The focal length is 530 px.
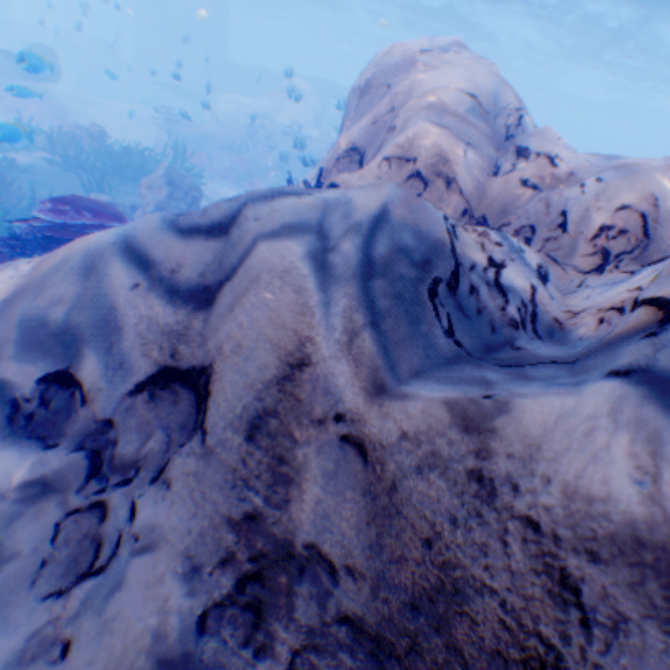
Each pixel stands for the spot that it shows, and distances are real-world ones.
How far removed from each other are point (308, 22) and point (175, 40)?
16.3 meters

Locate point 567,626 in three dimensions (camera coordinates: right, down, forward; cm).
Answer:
(74, 92, 164)

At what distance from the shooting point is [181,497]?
250cm

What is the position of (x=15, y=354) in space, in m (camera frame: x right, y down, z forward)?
(-1.83, 0.10, 3.36)

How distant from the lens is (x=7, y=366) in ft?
11.0

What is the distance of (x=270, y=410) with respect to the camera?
246 cm

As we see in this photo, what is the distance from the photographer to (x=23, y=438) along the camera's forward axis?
320 centimetres

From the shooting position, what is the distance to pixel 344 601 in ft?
7.74

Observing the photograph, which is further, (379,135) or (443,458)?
(379,135)

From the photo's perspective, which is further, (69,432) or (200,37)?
(200,37)

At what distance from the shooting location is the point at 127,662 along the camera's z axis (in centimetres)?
223

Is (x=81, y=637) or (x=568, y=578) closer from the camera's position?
(x=568, y=578)

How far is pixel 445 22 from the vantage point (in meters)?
38.0

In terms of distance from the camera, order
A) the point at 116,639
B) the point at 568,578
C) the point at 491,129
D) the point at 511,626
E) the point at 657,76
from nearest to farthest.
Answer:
the point at 568,578, the point at 511,626, the point at 116,639, the point at 491,129, the point at 657,76

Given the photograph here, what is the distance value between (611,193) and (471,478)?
2791 millimetres

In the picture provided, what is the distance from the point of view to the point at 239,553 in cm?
237

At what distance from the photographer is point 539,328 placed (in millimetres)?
2768

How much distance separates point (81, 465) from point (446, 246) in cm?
221

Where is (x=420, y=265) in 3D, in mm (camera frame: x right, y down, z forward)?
(438, -350, 2586)

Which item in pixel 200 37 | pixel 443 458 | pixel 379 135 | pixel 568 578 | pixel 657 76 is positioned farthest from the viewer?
pixel 200 37

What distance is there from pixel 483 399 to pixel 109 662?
1.77m

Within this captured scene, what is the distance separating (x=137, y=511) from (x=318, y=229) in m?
1.55

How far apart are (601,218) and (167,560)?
136 inches
